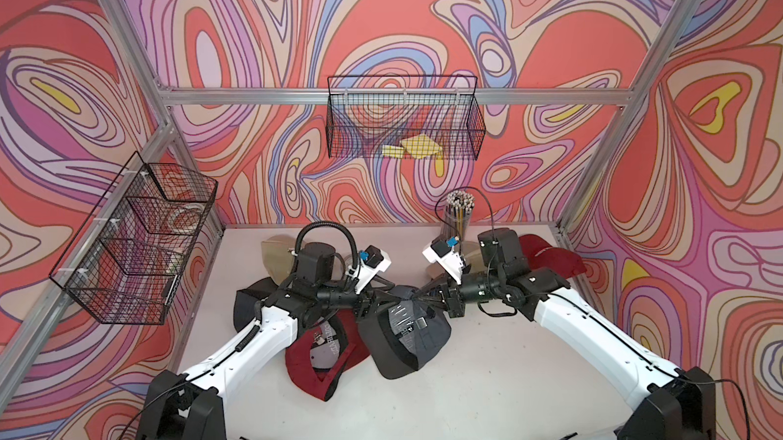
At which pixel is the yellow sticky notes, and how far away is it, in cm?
(419, 145), 92.5 cm
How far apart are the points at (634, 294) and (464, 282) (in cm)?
56.8
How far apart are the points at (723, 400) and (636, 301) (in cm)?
28.3
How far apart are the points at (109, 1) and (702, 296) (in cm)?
135.3
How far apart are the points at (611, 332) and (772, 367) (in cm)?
37.5
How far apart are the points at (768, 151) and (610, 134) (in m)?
0.41
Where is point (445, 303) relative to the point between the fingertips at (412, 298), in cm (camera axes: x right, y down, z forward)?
6.0, 0.5, -3.5
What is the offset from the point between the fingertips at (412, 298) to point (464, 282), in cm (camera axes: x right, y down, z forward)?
8.9, -3.8, -6.0
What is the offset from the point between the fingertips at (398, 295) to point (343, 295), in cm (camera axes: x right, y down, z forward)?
-10.8, -0.7, -7.0
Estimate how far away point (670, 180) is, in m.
0.82
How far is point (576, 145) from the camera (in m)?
1.04
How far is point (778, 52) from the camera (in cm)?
59.4
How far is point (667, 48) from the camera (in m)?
0.81
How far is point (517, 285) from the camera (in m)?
0.58
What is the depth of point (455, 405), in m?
0.86
